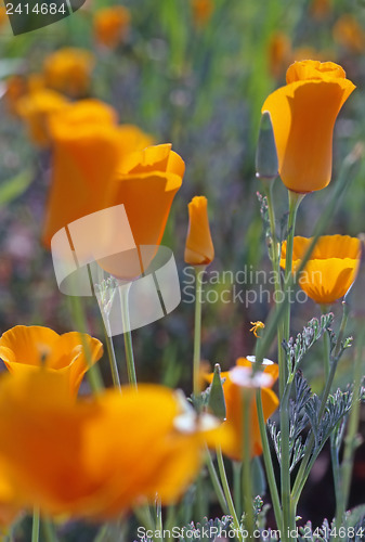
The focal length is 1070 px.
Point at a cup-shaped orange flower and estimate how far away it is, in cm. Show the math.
Position in the image: (89, 163)
Edge pixels: (49, 246), (106, 104)
Apparent size = √((106 − 49)² + (246 − 104)²) = 153 px
True size ≈ 3.8 cm
Depth = focal length × true size ÷ apparent size = 1070 × 3.8 ÷ 153 = 26.6 cm
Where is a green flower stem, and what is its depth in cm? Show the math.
Position in the image: (285, 369)
Edge pixels: (285, 538), (291, 193)
Apparent size = √((291 − 285)² + (538 − 193)²) = 345 px
True size ≈ 11.5 cm
Depth = focal length × true size ÷ apparent size = 1070 × 11.5 ÷ 345 = 35.7 cm
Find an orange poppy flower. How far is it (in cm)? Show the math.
Position in the image: (143, 205)
Edge pixels: (122, 279), (158, 145)
Apparent size = √((158 − 122)² + (279 − 145)²) = 139 px
True size ≈ 4.3 cm
Depth = focal length × true size ÷ apparent size = 1070 × 4.3 ÷ 139 = 33.1 cm
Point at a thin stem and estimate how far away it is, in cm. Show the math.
Position in the image: (311, 442)
Edge pixels: (295, 503), (336, 358)
Apparent size = √((336 − 295)² + (503 − 358)²) = 151 px
True size ≈ 5.1 cm
Depth = focal length × true size ÷ apparent size = 1070 × 5.1 ÷ 151 = 36.1 cm
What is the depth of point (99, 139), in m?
0.261
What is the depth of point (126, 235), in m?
0.331
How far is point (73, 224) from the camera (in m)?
0.286
